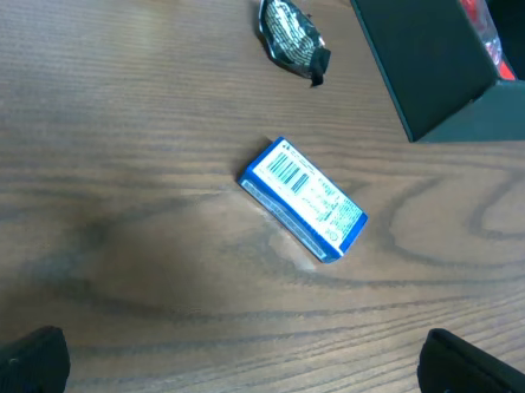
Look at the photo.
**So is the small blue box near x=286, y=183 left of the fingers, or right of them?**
right

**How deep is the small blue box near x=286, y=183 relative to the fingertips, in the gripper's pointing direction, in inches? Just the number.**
5.6

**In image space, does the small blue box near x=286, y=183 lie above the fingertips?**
yes

